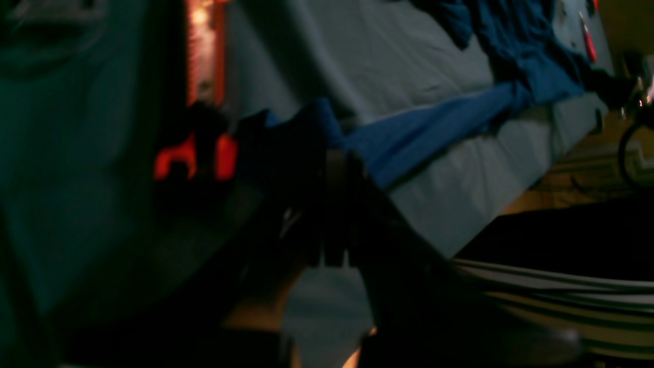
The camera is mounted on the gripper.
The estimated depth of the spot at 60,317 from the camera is 129 mm.
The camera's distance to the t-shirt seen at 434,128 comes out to 298 mm.
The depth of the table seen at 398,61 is 281 mm.
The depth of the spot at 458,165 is 327 mm.
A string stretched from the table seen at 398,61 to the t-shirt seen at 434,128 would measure 79 mm.
